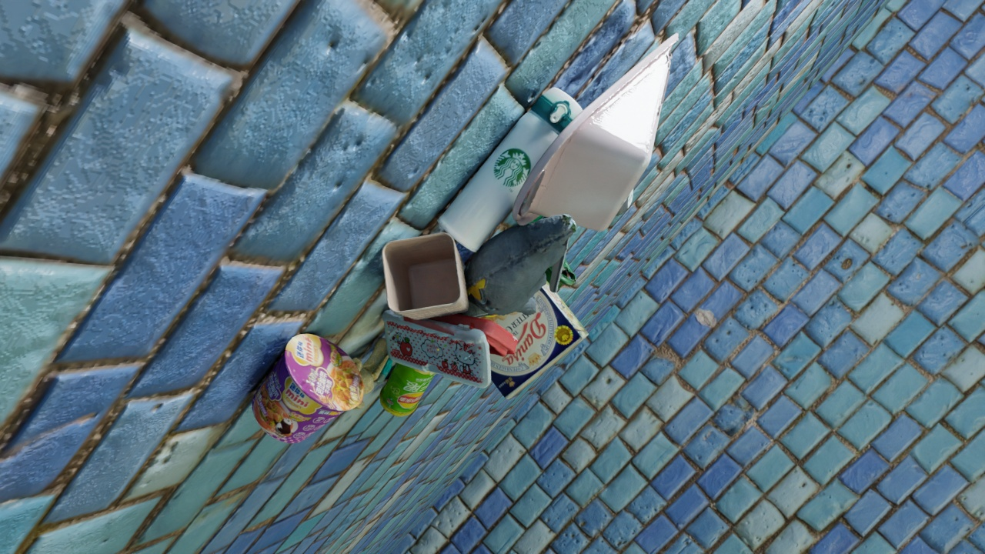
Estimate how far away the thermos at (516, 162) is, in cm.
89.1
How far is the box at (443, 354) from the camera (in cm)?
96.5
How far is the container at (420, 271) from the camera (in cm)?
89.3
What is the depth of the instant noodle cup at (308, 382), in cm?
85.7
